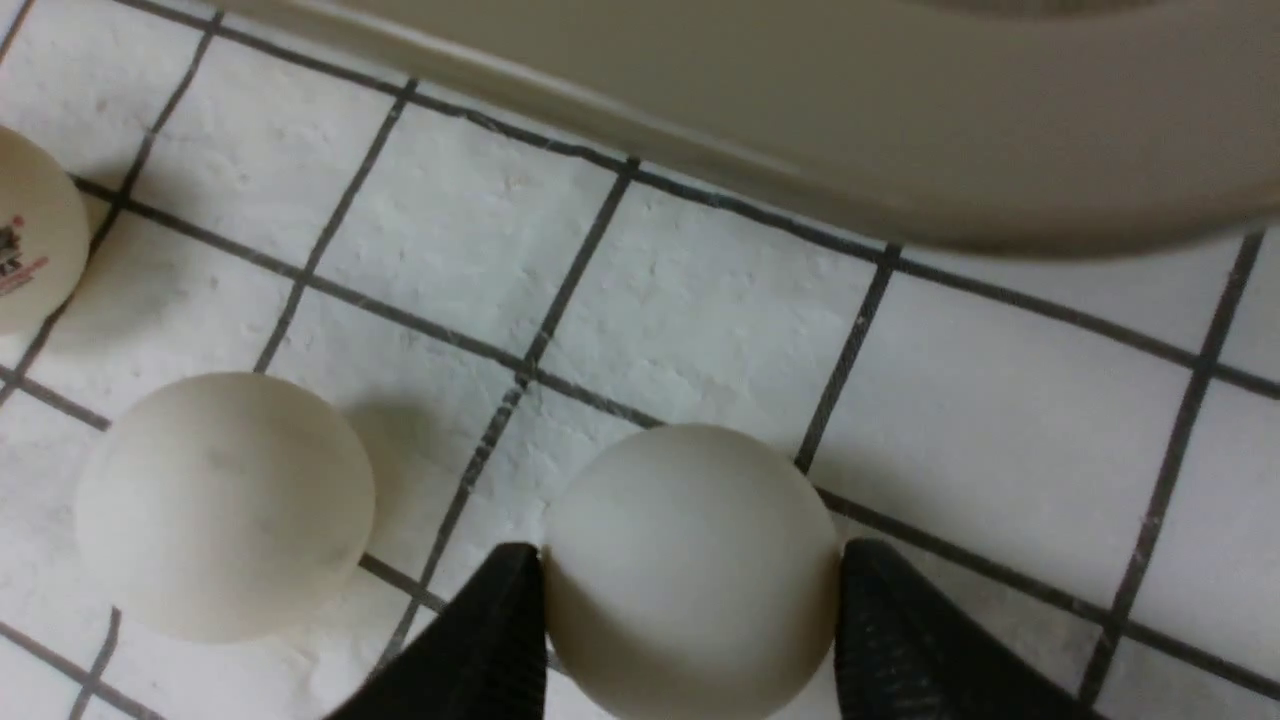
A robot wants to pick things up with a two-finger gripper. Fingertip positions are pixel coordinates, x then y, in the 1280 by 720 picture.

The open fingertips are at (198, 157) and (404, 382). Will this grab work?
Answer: No

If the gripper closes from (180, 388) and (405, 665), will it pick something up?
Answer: Yes

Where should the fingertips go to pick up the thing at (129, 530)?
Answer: [[234, 710], [333, 336]]

